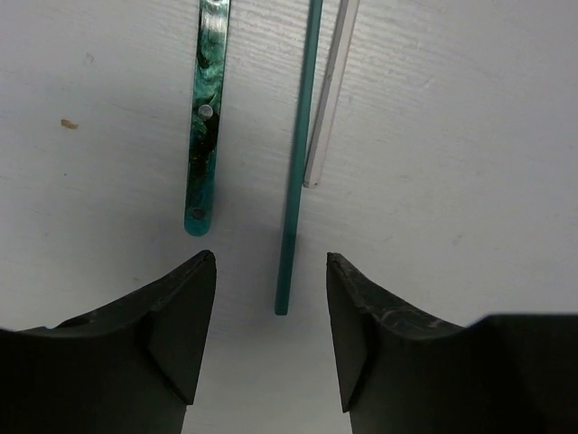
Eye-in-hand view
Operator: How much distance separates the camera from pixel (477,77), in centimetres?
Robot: Approximately 16.3 centimetres.
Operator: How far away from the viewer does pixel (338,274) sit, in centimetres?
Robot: 11.4 centimetres or so.
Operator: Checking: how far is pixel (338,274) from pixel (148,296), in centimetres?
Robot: My estimate is 5.7 centimetres.
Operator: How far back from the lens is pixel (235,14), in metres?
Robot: Roughly 0.144 metres.
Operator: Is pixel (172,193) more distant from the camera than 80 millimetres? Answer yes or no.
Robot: Yes
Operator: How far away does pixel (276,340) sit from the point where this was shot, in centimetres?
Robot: The depth is 20.2 centimetres.
